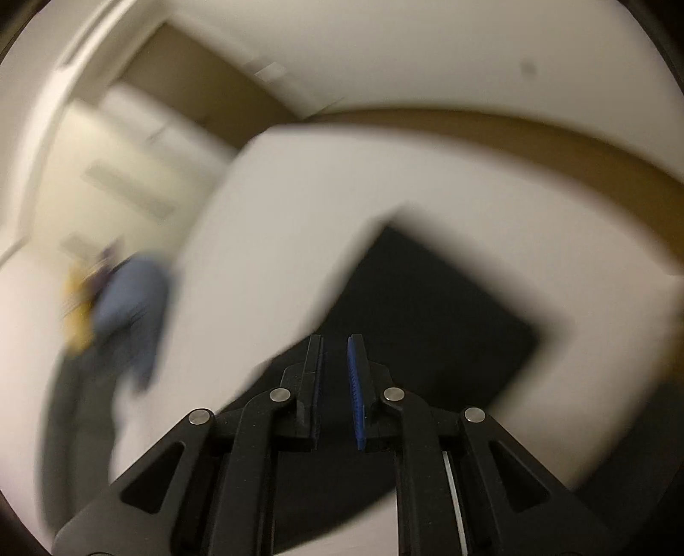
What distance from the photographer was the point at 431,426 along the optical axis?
0.064 meters

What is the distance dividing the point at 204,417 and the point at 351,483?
0.145 m

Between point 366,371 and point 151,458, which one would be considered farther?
point 366,371

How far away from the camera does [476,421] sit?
2.56 inches

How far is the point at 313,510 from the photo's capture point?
6.18 inches

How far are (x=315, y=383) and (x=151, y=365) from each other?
42.08 inches

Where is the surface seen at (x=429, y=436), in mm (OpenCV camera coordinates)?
(24, 41, 60)

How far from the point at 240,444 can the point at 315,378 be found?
40 mm

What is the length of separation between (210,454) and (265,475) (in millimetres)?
21

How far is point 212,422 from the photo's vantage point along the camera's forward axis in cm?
6.4

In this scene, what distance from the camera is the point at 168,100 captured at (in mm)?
1894

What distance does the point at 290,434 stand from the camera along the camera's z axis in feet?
0.219

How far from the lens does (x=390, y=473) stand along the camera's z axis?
140 mm

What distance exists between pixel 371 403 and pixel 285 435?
0.093ft

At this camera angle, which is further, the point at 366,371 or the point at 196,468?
the point at 366,371

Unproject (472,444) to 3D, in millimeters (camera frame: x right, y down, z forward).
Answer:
(36, 44, 57)

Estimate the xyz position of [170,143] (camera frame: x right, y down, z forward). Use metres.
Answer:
(-1.832, -1.502, 2.119)

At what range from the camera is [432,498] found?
4.1 cm

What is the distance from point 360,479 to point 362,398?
0.123m

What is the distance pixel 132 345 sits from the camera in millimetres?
775
